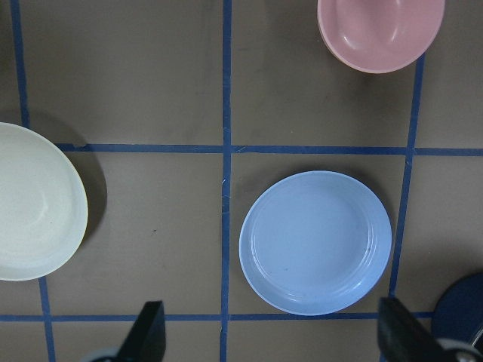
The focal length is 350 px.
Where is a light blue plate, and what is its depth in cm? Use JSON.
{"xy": [315, 237], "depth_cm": 47.6}
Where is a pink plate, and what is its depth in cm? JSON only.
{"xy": [374, 35], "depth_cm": 41.4}
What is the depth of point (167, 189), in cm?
45.5
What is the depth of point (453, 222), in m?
0.482
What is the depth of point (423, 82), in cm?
43.9
